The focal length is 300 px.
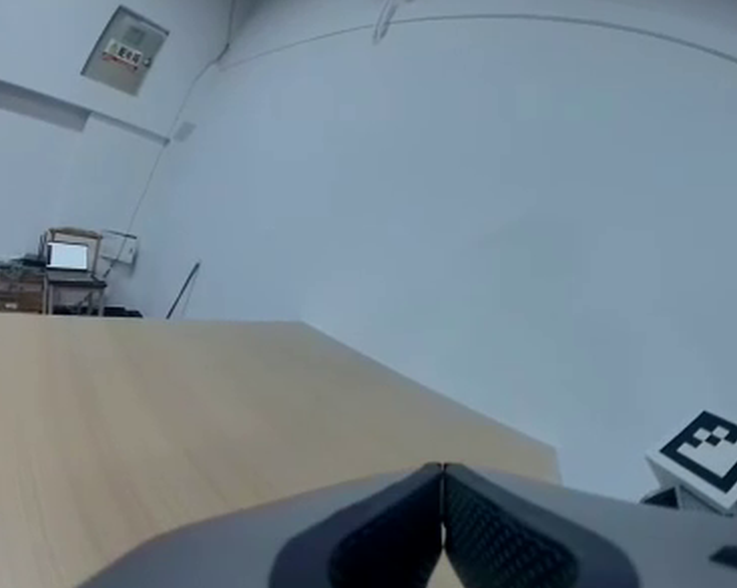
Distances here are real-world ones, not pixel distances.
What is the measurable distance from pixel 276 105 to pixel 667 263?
1.96m

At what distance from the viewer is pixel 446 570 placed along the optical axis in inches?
9.89

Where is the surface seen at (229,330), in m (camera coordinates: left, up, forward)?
(0.394, -0.098, 0.850)

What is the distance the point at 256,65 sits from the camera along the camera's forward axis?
1.87 meters

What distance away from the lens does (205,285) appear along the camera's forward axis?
1784 mm

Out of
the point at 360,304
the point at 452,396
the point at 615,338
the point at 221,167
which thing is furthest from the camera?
the point at 221,167

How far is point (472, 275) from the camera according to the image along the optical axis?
2.894ft

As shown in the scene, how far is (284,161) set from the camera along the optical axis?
147.4 cm

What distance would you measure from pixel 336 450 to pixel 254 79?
231.3 centimetres

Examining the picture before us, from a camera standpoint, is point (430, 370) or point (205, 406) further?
point (430, 370)

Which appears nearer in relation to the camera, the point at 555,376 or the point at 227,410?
the point at 227,410

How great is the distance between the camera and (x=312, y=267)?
4.184ft

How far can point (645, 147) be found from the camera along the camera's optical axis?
0.60 m

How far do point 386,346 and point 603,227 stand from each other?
78.1cm

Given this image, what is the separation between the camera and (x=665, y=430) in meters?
0.51

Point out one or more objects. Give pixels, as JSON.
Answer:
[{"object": "table", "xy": [137, 404]}]

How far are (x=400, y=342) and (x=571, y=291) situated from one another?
563 mm

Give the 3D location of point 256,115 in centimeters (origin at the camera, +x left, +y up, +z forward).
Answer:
(71.1, 107.4, 171.8)
